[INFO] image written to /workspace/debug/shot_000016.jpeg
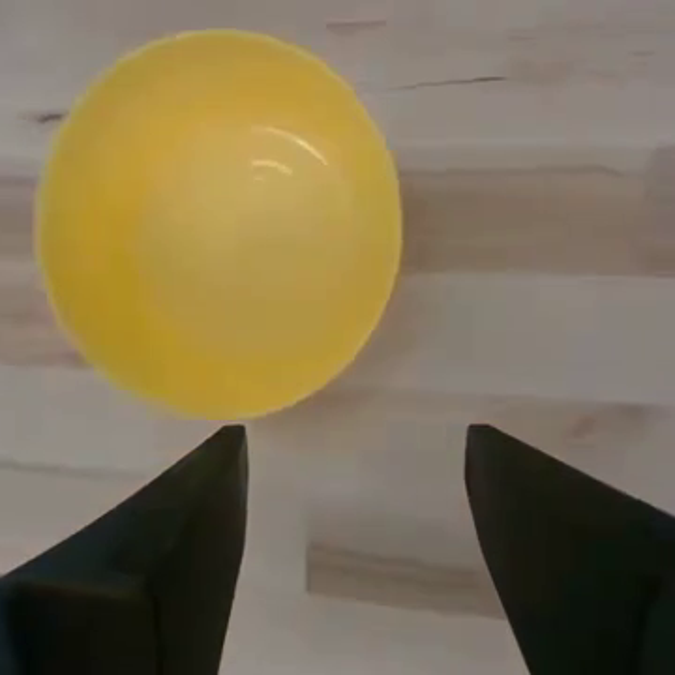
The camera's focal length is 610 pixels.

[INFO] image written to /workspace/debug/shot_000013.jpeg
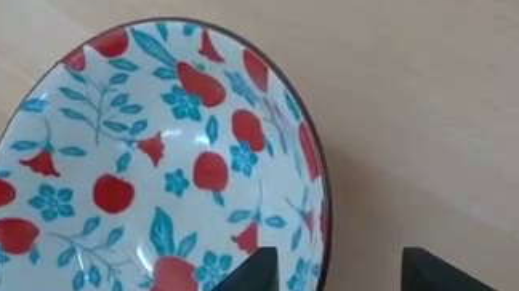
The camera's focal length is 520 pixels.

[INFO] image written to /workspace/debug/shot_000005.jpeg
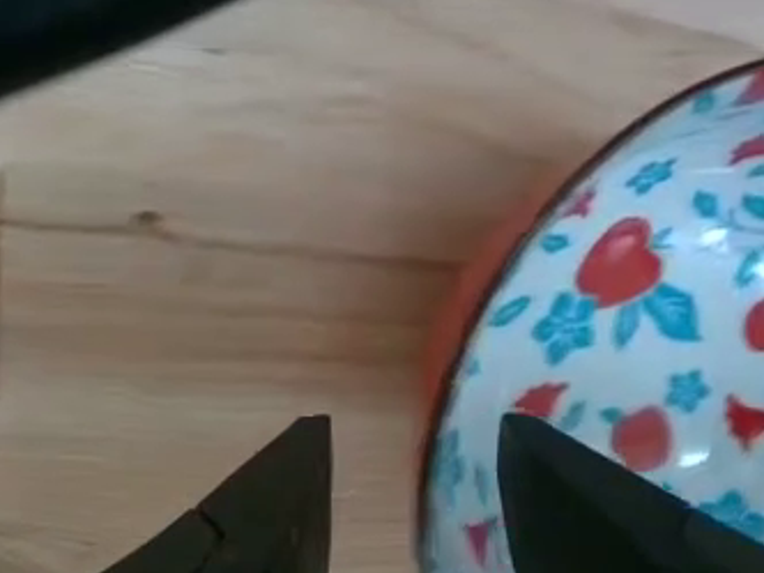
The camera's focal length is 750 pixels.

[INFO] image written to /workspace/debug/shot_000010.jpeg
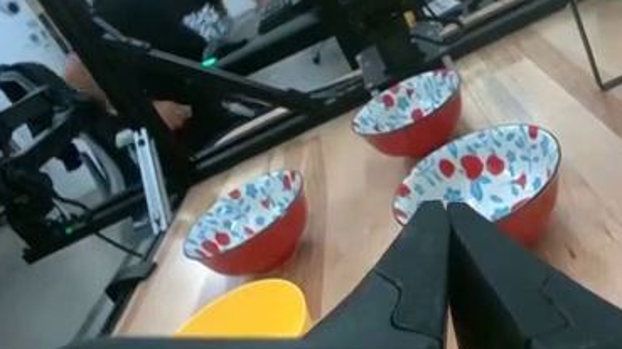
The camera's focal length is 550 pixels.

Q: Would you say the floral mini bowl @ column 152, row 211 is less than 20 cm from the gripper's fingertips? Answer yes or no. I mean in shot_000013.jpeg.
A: Yes
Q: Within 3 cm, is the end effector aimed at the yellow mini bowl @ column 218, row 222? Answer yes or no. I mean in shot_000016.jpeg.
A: No
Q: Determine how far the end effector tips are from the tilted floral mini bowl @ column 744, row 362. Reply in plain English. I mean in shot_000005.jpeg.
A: 9 cm away.
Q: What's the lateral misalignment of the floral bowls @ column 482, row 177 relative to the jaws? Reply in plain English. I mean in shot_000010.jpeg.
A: I'd say 6 cm right.
